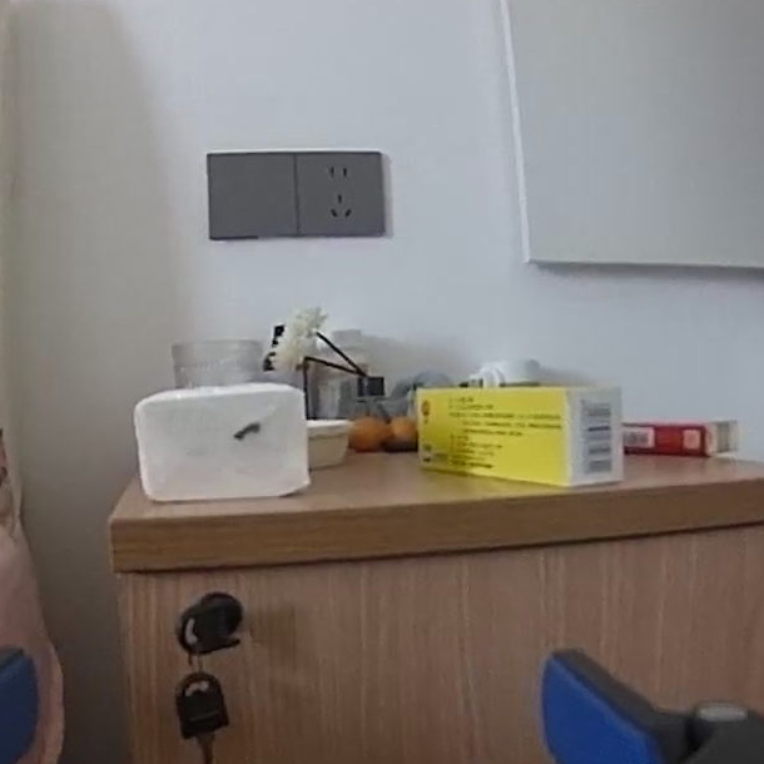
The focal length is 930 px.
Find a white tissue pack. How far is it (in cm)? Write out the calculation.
Pixel: (223, 443)
Opposite edges: (137, 449), (307, 438)
Apparent size = √((307 - 137)² + (449 - 438)²) = 170 px
Real size ≈ 8.9 cm
Distance from the camera = focal length · real size / apparent size = 930 · 8.9 / 170 = 48.7 cm
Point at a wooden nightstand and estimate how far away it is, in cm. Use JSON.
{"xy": [464, 618], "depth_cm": 45.9}
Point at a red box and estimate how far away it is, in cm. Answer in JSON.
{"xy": [678, 437], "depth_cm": 61.3}
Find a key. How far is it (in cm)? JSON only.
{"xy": [203, 710], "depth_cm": 42.1}
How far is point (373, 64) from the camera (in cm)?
87.9
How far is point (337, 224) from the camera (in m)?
0.884
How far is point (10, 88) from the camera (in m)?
0.836
